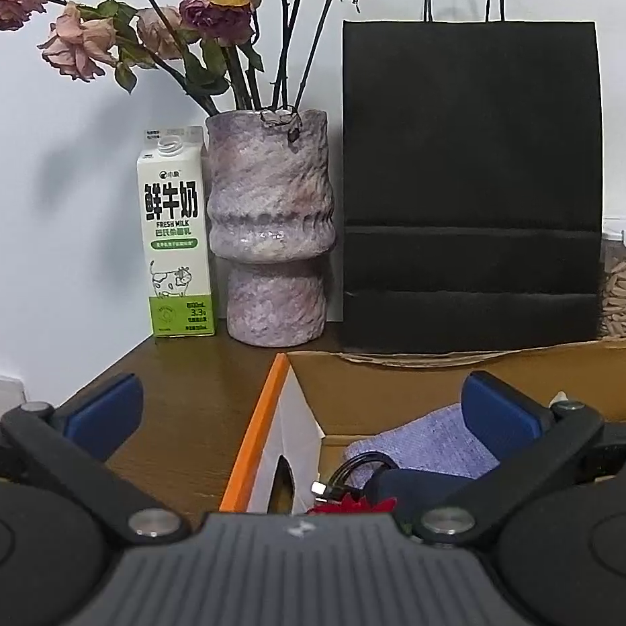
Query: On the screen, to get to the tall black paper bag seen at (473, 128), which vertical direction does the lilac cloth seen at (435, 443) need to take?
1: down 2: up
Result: 2
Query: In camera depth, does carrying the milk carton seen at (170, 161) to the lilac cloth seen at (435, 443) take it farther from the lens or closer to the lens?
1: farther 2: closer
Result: 2
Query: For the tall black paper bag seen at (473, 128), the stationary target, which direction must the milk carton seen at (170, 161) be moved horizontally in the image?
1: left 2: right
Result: 2
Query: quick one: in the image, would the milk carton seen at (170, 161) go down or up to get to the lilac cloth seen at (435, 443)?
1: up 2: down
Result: 2
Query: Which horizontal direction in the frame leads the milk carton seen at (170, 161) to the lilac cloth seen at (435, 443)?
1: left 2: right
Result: 2
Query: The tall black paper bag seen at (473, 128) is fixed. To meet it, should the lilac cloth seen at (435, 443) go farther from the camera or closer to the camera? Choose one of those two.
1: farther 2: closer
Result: 1
